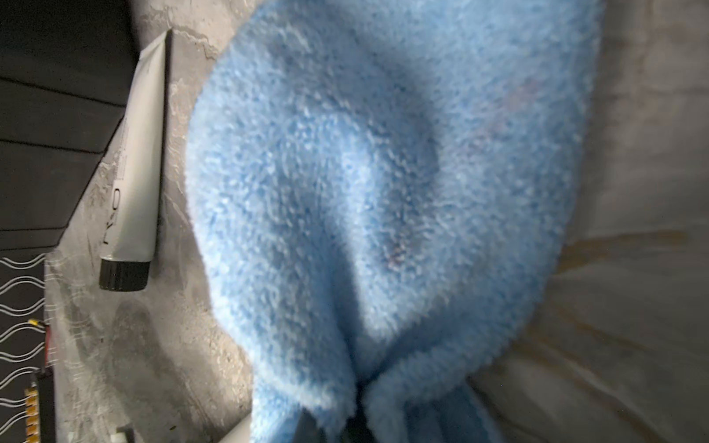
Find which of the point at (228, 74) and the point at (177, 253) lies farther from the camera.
the point at (177, 253)
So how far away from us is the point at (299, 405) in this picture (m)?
about 0.075 m
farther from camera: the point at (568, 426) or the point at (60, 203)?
the point at (60, 203)
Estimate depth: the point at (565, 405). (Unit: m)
about 0.069 m
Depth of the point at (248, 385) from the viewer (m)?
about 0.136 m
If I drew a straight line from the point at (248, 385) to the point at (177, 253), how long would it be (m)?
about 0.089 m
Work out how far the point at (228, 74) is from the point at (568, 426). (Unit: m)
about 0.108 m
